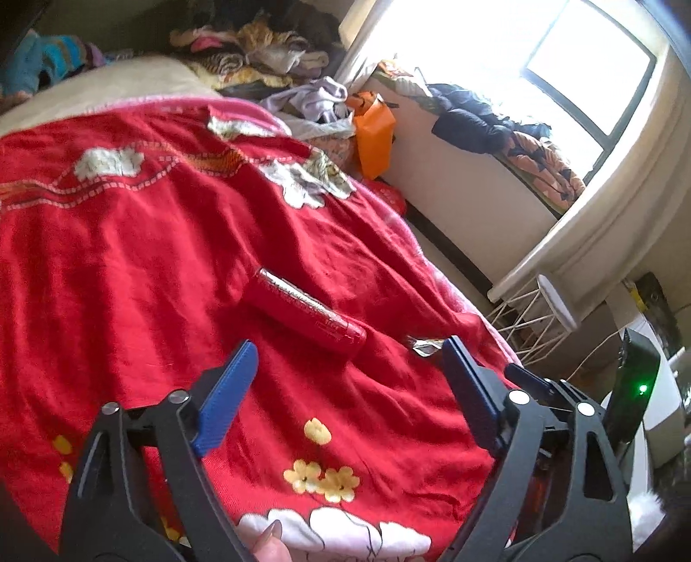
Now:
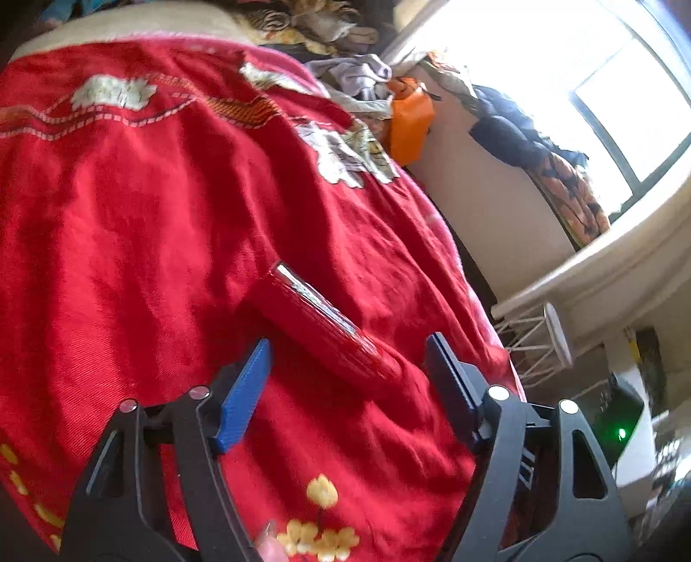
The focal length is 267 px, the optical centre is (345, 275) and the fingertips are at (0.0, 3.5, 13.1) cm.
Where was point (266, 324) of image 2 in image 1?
[259, 313]
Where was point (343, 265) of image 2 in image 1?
[311, 266]
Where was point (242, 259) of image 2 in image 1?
[236, 273]
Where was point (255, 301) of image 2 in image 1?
[249, 299]
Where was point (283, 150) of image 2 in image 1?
[254, 190]
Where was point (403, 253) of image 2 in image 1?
[363, 250]
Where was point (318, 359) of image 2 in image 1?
[301, 332]
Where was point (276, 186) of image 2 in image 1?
[253, 218]
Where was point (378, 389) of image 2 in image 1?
[349, 349]
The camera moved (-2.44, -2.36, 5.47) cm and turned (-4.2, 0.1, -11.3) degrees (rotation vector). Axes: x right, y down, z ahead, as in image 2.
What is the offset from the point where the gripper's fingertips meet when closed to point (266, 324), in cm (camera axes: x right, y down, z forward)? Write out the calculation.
Match in image 1: (259, 313)
Lens distortion: small
Without the rotation = (259, 313) rotated by (4.2, -0.1, 11.3) degrees = (255, 276)
Shift in y = 276 − 324 = -48 px
Pixels from centre = 276 − 275 = 1 px
Depth = (focal length × move down − pixels from centre × move ahead) / shift = (267 × (-2.36) − 1 × 5.47) / (-48) = (-630.12 − 5.47) / (-48) = -635.59 / (-48) = 13.2 cm
Right of the camera ≈ -4.1 cm
Down from the camera ≈ 2.5 cm
Offset = (right, down, depth) − fingertips = (-4.1, 2.5, 13.2) − (0.0, 3.5, 13.1) = (-4.1, -1.0, 0.1) cm
Between the fingers? maybe
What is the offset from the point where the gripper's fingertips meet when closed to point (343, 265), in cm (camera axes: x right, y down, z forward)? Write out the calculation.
Match in image 1: (311, 266)
Lens distortion: small
Without the rotation = (311, 266) rotated by (4.2, -0.1, 11.3) degrees = (315, 240)
Shift in x = 315 − 343 = -28 px
Pixels from centre = 315 − 345 = -30 px
Depth = (focal length × move right − pixels from centre × move ahead) / shift = (267 × (-2.44) − (-30) × 5.47) / (-28) = (-651.48 − (-164.1)) / (-28) = -487.38 / (-28) = 17.4 cm
Right of the camera = (x − centre x) × depth / focal length = (343 − 345) × 17.4 / 267 = -0.1 cm
Down from the camera = (y − centre y) × depth / focal length = (265 − 275) × 17.4 / 267 = -0.7 cm
Offset = (right, down, depth) − fingertips = (-0.1, -0.7, 17.4) − (0.0, 3.5, 13.1) = (-0.1, -4.2, 4.3) cm
Between the fingers? no
